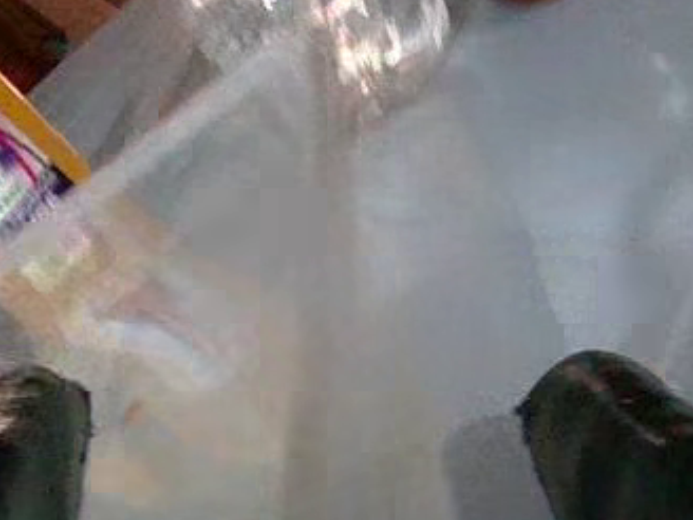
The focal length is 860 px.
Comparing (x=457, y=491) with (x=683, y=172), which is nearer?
(x=457, y=491)

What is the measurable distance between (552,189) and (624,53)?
0.128 ft

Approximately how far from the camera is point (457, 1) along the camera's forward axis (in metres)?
0.235

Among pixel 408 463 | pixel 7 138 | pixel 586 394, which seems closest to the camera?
pixel 586 394

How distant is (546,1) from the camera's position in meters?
0.218

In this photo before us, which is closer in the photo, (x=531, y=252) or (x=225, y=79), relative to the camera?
(x=531, y=252)

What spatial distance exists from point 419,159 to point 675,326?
0.306 feet

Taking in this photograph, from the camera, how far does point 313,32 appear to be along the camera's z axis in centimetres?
22.2

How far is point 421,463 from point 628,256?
1.79 inches

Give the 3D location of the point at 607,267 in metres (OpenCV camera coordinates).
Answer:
(0.040, 0.001, 0.137)

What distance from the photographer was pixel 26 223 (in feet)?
0.798

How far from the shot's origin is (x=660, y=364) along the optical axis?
11.4 cm

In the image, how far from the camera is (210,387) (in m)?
0.175

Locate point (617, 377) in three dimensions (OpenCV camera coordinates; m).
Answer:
(0.030, 0.013, 0.099)

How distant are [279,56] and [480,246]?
87 mm

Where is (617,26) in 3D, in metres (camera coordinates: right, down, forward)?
(0.056, -0.048, 0.191)

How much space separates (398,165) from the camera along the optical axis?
0.670 ft

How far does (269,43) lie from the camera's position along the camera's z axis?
0.732 feet

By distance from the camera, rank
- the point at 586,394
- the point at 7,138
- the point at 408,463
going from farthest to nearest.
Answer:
the point at 7,138, the point at 408,463, the point at 586,394

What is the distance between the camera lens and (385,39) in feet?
0.738

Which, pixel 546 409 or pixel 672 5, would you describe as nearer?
pixel 546 409

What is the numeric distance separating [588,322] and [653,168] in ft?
0.112
